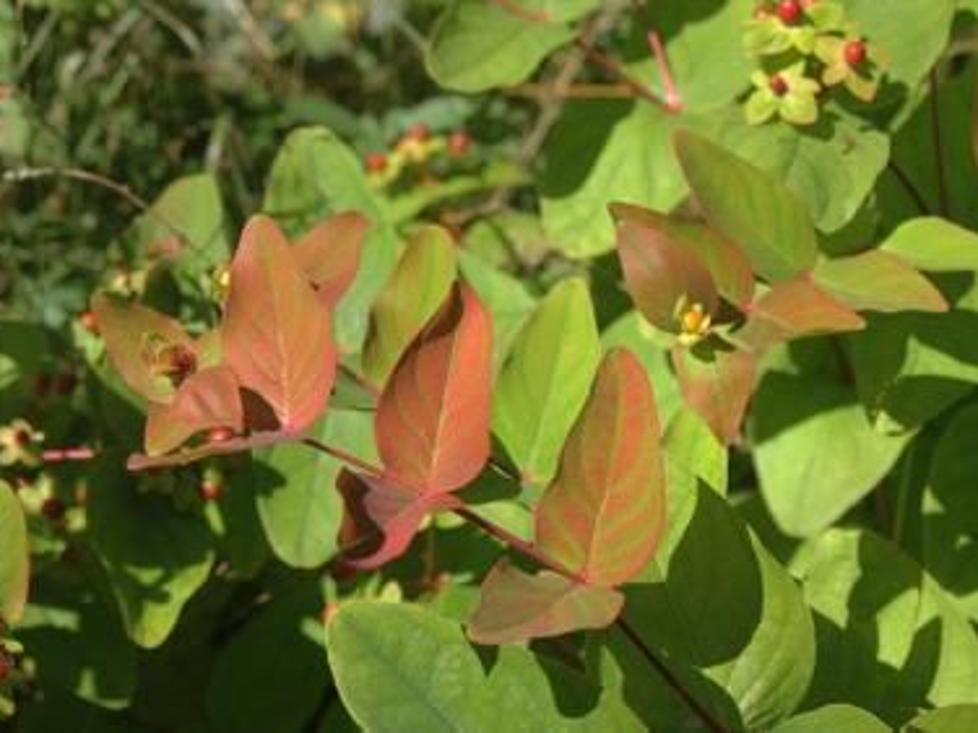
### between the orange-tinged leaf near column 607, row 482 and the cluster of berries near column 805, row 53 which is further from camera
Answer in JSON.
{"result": "cluster of berries"}

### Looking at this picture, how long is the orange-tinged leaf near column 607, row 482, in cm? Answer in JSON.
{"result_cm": 5.6}

